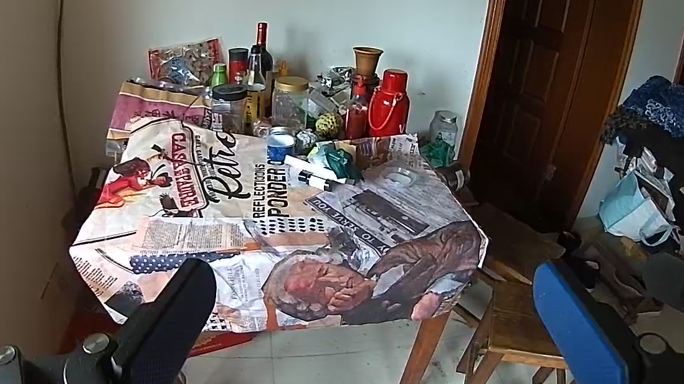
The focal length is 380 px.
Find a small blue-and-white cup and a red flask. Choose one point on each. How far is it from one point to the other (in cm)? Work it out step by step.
Small blue-and-white cup: pixel (280, 142), depth ≈ 89.2 cm
Red flask: pixel (392, 111), depth ≈ 96.9 cm
Offset across the image ≈ 28.1 cm
Depth offset = 96.9 − 89.2 = 7.7 cm
Distance = √(offset across the image² + depth offset²) = √(28.1² + 7.7²) = 29.1 cm
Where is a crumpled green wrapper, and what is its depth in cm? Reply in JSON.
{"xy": [339, 160], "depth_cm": 74.7}
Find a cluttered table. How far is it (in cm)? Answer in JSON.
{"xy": [224, 232], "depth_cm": 62.2}
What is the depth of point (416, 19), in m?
1.243
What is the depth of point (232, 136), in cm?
88.2
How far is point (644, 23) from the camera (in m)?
1.455
